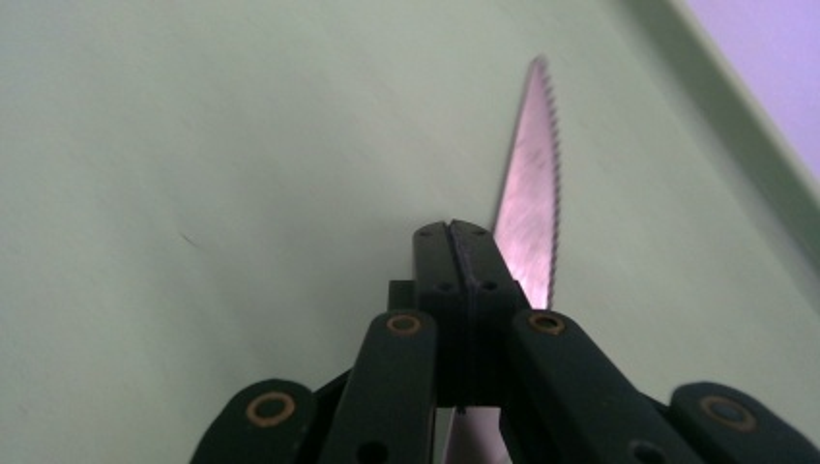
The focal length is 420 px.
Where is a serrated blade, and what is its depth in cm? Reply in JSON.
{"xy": [525, 232], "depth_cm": 10.1}
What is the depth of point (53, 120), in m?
0.128
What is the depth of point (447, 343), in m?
0.076
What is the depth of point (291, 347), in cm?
11.5
